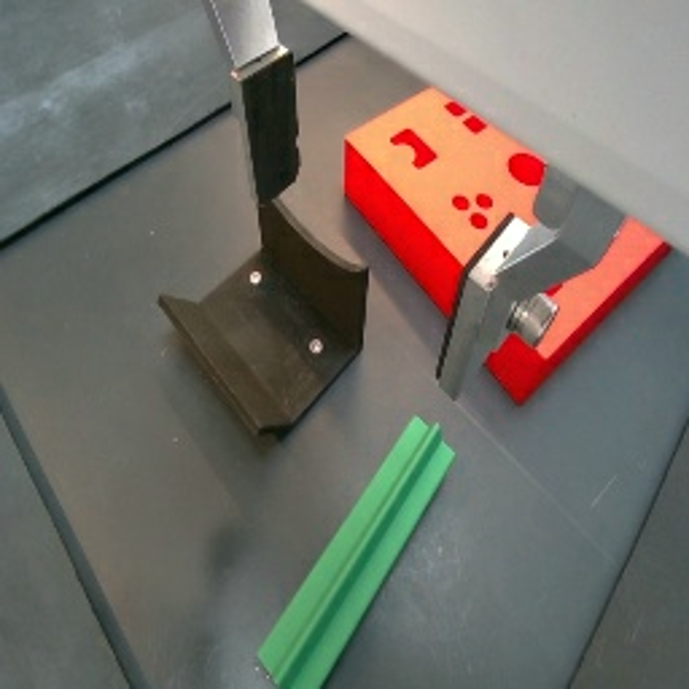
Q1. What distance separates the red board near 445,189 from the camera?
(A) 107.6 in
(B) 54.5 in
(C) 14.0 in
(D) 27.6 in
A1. C

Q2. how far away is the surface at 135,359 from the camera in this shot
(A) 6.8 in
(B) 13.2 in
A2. B

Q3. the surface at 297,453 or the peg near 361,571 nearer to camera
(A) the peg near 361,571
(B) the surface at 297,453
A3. A

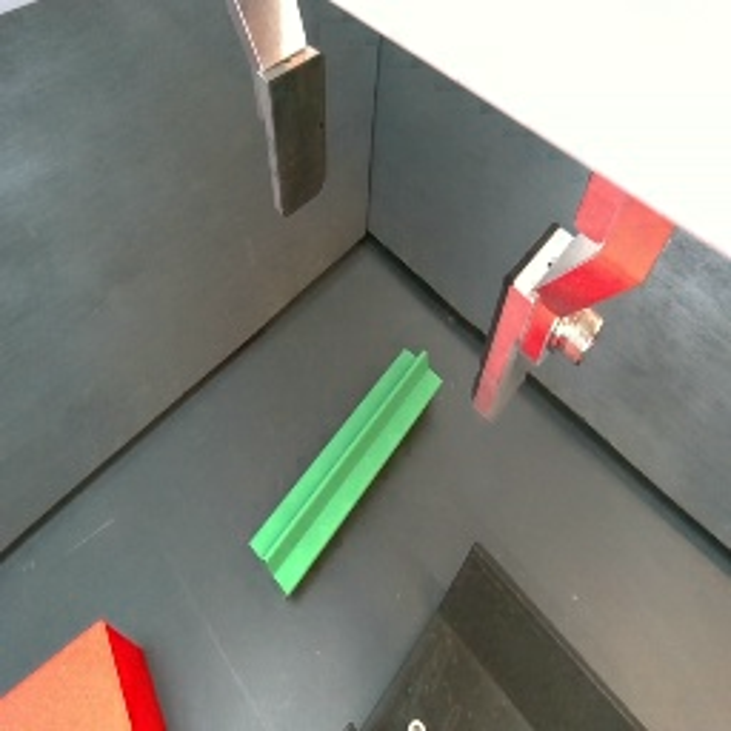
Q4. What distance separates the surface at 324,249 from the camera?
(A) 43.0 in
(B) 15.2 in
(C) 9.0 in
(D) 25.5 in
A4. B

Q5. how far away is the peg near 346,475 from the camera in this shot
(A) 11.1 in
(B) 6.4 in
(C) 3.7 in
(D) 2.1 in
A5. A

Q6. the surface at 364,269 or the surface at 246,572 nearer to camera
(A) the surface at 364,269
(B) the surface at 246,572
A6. B

